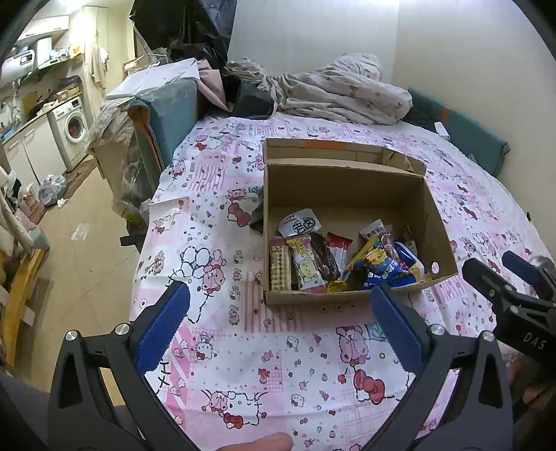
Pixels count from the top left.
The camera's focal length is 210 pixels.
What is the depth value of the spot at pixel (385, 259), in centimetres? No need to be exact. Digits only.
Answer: 25
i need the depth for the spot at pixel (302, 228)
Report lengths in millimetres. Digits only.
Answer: 353
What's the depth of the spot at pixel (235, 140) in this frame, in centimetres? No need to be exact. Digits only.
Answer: 63
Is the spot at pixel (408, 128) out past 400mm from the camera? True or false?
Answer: True.
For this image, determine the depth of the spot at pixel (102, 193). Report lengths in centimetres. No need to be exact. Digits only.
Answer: 121
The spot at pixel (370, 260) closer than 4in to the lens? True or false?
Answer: False.
